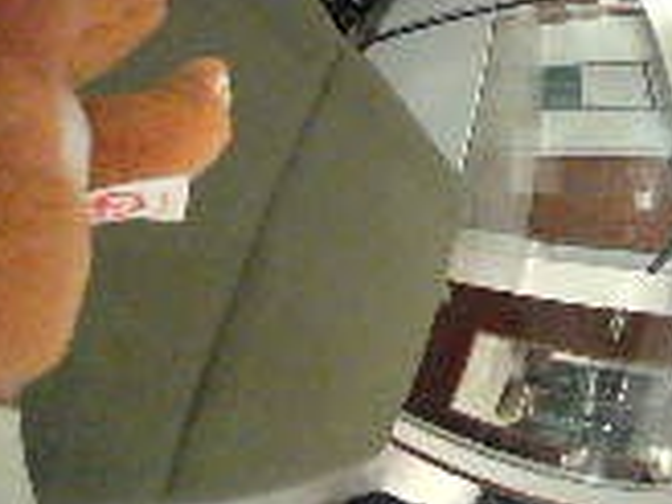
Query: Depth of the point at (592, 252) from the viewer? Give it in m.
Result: 1.338 metres
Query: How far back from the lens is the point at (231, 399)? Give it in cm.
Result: 37.1 centimetres
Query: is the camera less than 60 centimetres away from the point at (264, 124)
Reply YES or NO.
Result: YES
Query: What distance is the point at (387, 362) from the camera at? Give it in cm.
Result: 62.8 centimetres
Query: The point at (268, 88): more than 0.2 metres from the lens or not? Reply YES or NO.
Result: YES
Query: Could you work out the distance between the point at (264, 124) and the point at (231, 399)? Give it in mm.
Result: 340 millimetres
